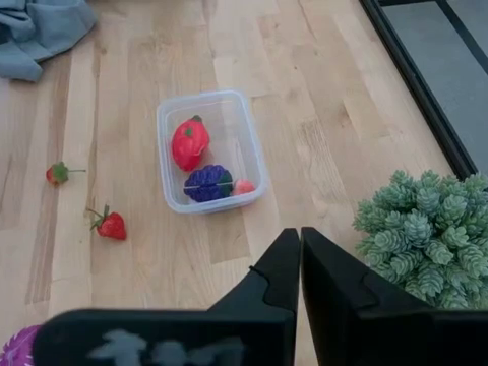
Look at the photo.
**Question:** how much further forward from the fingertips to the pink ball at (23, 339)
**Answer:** Roughly 6 in.

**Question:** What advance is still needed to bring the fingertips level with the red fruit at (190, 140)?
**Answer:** About 13 in.

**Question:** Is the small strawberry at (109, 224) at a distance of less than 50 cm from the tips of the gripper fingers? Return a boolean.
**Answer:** True

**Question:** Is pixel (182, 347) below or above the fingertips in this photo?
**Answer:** In the photo, pixel (182, 347) is below the fingertips.

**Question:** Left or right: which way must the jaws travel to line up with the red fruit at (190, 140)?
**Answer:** Left, judging by the image.

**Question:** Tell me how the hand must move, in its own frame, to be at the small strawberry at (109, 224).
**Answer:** It's 8 in to the left, 5 in down and 10 in forward in the gripper's frame.

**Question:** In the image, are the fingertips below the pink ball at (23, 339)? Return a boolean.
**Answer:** False.

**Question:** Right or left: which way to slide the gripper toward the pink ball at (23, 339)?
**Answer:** That's left.

